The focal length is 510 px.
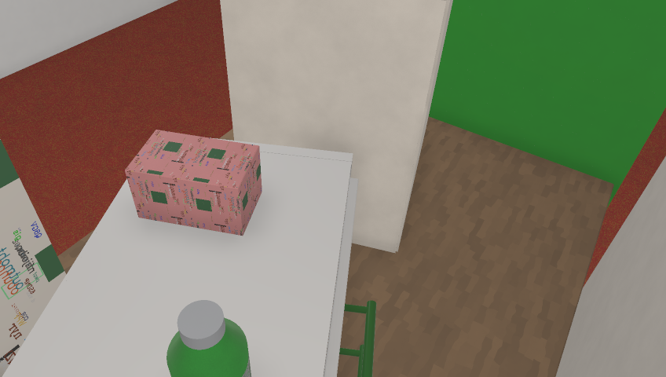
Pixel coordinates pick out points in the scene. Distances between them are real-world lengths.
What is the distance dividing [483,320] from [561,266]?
0.605 ft

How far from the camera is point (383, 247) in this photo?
0.82 metres

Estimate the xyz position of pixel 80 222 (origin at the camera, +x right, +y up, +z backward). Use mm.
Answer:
(-999, -135, -2006)

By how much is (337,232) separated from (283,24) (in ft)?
0.85

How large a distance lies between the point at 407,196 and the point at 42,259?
0.48 meters

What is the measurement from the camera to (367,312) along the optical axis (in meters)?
0.56

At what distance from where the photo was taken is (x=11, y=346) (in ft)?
2.07

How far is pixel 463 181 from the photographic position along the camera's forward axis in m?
0.96

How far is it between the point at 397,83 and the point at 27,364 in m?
0.48

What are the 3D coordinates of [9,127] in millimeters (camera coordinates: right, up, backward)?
(-1552, 292, -2435)

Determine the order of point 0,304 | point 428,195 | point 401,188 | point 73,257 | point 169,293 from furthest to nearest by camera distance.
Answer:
point 428,195
point 73,257
point 401,188
point 0,304
point 169,293

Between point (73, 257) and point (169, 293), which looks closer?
point (169, 293)

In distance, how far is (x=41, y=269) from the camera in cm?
62.1

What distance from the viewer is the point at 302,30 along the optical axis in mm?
611

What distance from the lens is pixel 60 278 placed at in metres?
0.65

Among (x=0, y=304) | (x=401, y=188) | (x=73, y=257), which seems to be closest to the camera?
(x=0, y=304)

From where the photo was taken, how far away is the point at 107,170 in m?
2.25

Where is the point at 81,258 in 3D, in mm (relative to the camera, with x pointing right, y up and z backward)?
(-263, -73, -530)

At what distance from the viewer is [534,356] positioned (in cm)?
69.8

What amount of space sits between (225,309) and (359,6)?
14.14 inches

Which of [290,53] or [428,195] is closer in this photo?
[290,53]

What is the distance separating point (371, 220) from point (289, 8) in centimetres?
34.3
